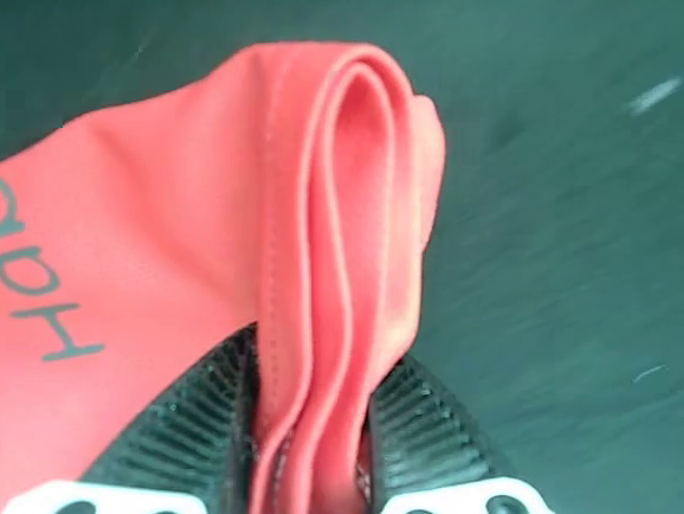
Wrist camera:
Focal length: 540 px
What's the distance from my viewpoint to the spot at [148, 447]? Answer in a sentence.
Looking through the camera, the spot at [148, 447] is about 8.6 centimeters away.
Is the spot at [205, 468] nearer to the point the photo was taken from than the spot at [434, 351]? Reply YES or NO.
YES
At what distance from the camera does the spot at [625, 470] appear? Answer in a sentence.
Measured from the camera, the spot at [625, 470] is 17.2 centimeters away.
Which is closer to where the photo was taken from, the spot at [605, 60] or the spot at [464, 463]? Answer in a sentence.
Between the spot at [605, 60] and the spot at [464, 463], the one more in the foreground is the spot at [464, 463].
